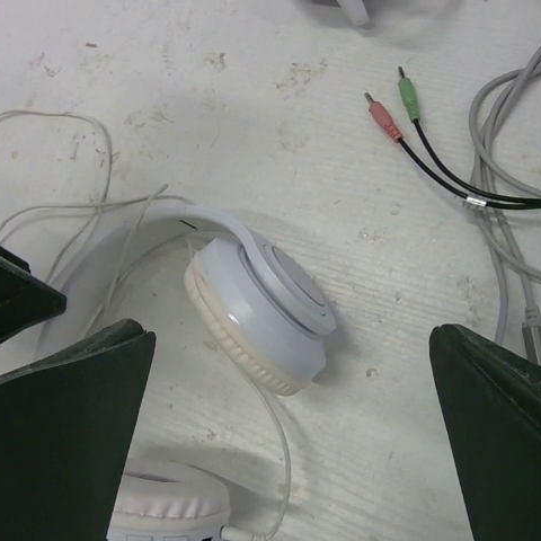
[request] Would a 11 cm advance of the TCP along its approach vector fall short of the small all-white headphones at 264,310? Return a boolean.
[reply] false
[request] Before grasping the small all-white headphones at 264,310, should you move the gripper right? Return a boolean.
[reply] false
